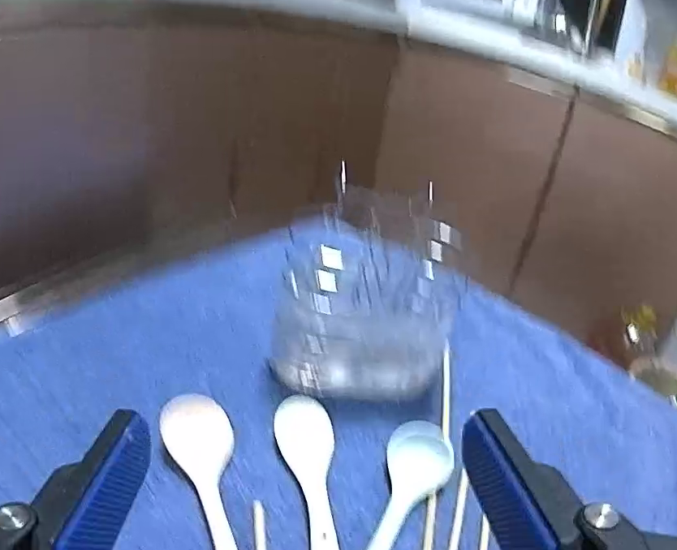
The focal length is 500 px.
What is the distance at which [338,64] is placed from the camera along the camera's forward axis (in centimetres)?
93.8

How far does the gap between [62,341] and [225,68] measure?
457 millimetres

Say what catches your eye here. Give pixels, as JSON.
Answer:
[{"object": "wire utensil holder", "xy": [364, 317]}]

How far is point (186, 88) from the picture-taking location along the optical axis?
61.4 centimetres

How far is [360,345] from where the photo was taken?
0.39m

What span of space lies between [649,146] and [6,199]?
1.21 meters

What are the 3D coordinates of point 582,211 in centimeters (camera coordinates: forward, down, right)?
(109.6, -15.4, 59.1)

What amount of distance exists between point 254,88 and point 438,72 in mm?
595

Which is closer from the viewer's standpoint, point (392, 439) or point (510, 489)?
point (510, 489)

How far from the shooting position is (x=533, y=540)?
7.9cm

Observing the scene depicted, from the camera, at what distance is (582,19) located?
1.27 metres

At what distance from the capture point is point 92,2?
423 mm

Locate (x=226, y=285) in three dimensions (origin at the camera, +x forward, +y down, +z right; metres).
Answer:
(0.532, 0.012, -0.122)

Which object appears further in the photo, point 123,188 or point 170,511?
point 123,188

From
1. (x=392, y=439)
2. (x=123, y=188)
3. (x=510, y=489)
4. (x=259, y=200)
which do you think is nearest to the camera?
(x=510, y=489)

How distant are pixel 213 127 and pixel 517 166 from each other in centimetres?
76.5

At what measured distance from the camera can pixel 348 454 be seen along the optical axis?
0.37 meters

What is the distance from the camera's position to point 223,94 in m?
0.69
